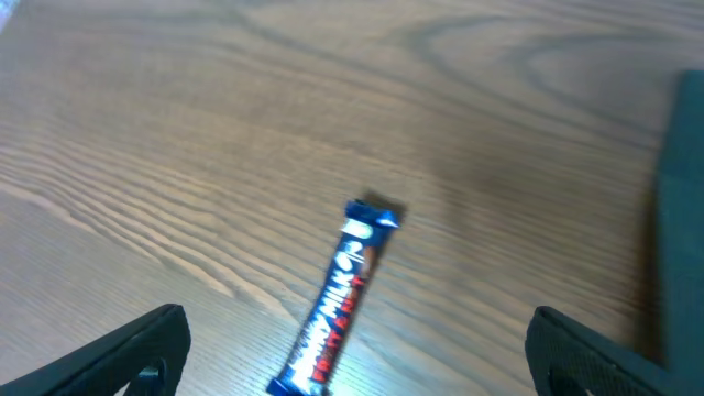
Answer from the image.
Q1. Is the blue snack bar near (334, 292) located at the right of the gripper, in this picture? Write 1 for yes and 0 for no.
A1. 0

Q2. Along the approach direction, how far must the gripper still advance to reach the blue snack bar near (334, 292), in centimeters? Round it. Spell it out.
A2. twelve centimetres

